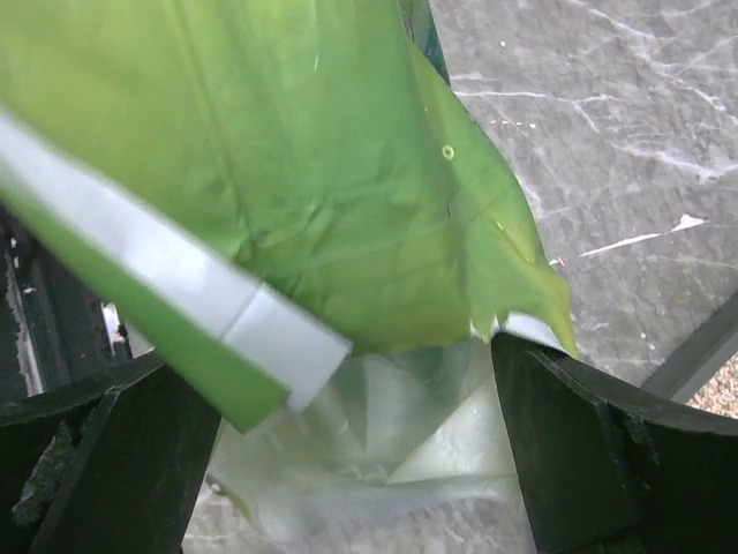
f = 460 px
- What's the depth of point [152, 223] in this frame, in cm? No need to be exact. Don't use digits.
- eight centimetres
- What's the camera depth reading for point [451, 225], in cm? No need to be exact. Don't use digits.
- ten centimetres
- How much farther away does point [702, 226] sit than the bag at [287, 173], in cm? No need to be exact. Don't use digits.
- twenty-five centimetres
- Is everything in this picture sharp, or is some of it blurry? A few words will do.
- Partly blurry, especially the white-and-green strip.
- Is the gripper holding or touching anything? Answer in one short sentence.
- Yes, a green and clear plastic bag is between its dark jaws, and the right jaw appears to touch it.
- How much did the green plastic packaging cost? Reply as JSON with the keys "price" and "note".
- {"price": null, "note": "The photo doesn't show what it cost, so I can't tell."}
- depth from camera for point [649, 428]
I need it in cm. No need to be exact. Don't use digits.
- six centimetres
